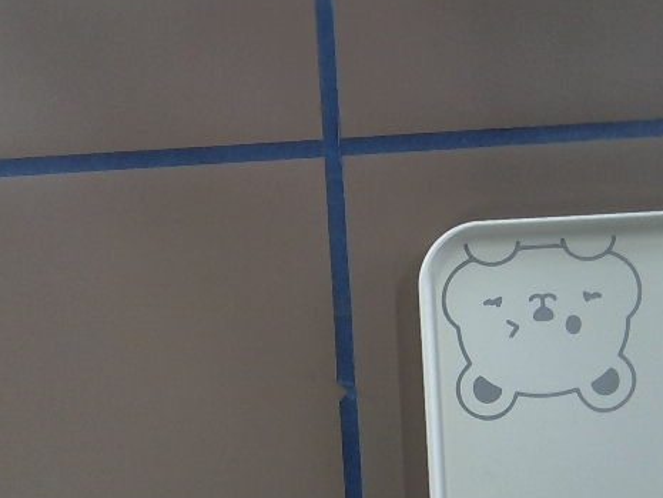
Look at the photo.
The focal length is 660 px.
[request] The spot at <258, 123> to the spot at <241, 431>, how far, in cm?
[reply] 17.3 centimeters
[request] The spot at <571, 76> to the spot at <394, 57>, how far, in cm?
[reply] 10.1 centimeters
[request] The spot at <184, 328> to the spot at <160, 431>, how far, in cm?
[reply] 5.9 centimeters
